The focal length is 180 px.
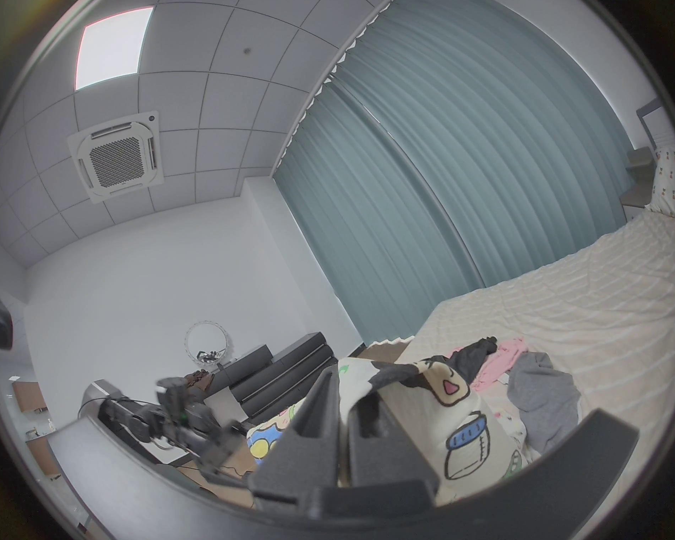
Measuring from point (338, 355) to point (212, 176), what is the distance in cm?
283.1

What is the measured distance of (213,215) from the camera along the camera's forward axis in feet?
7.49

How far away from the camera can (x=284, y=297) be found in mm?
2413

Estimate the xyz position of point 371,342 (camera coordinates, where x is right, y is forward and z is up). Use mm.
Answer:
(446, 2304, -953)

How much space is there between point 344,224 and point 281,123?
4.911 ft

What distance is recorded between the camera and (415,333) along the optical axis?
1796mm

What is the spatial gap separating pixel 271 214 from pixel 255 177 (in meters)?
0.71

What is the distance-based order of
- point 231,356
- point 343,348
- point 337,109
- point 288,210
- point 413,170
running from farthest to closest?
point 288,210
point 343,348
point 231,356
point 337,109
point 413,170

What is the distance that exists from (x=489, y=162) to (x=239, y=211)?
300.5cm

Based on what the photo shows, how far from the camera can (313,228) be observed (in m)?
2.36

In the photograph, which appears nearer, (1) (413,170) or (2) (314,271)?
(1) (413,170)

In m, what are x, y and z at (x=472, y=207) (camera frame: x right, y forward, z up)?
(0.974, 1.100, 0.450)

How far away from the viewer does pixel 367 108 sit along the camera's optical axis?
4.340ft

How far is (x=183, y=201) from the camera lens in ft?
6.52

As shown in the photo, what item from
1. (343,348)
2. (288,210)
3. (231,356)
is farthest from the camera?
(288,210)

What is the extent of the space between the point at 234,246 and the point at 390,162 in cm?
214.7

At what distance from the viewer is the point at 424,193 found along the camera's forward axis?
1.31 metres

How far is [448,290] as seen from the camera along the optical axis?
1.42 metres

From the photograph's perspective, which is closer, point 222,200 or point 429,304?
point 429,304

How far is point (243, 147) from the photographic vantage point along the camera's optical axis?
185.0 centimetres

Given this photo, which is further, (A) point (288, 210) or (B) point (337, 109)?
(A) point (288, 210)

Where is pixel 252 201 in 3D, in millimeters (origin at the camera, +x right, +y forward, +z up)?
(-1201, 2371, 966)

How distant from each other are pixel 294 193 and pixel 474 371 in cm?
259.2
